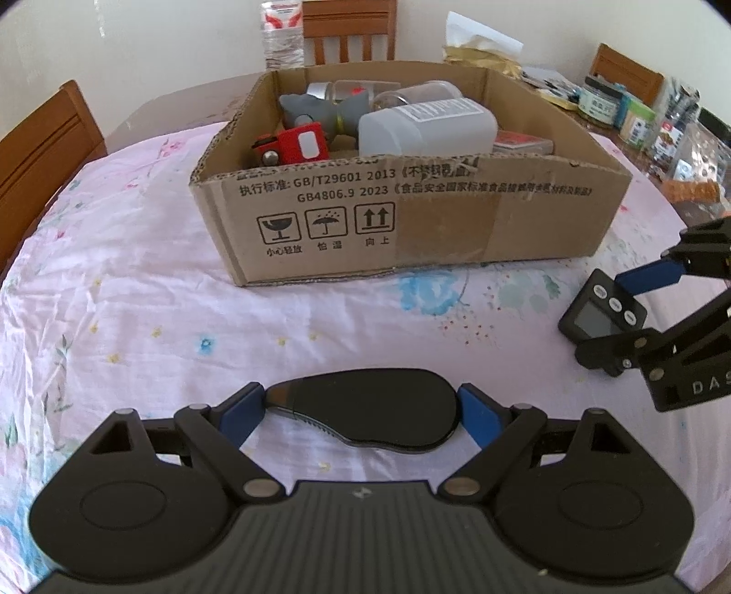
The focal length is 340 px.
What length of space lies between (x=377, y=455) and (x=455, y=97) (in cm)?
28.6

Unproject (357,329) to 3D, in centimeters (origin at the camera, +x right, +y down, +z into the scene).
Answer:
(-0.2, 1.1, 17.8)

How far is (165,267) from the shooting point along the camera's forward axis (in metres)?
0.20

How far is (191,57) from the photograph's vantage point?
0.89 metres

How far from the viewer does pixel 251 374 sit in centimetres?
16.3

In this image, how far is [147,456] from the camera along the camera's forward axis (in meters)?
0.06

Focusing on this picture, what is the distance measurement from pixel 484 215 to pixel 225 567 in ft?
0.58

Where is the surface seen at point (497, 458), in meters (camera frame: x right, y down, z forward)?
(0.031, 0.035, 0.069)

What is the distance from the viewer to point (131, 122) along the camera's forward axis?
432 millimetres

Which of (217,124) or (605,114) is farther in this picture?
(605,114)

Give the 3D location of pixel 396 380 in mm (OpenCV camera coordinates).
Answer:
(15, 31, 143)

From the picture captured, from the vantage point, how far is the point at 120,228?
233 millimetres

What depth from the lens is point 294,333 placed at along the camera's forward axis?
0.581 feet

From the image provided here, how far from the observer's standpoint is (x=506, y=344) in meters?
0.17

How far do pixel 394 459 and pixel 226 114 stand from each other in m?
0.46

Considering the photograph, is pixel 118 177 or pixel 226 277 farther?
pixel 118 177

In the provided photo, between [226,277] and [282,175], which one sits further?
[226,277]

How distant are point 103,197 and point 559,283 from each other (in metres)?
0.42

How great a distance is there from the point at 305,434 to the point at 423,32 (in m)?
1.35

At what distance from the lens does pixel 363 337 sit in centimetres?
17.5

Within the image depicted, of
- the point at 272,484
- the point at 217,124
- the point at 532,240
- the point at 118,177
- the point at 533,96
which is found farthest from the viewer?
the point at 217,124

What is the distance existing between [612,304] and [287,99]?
0.28m

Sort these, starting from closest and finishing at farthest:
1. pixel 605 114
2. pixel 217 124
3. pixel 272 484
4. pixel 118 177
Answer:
pixel 272 484
pixel 118 177
pixel 217 124
pixel 605 114
